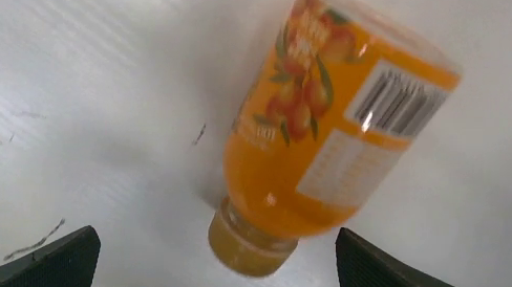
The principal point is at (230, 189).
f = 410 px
Q: What is the 3D position of the barcode upward relative to the camera, given as x, y, z in m with axes x right, y down, z forward?
A: (0.051, -0.026, 0.127)
Q: Taking the camera as the origin, where is the orange bottle? Express it as x, y, z in m along x right, y down, z forward.
A: (0.035, -0.030, 0.121)
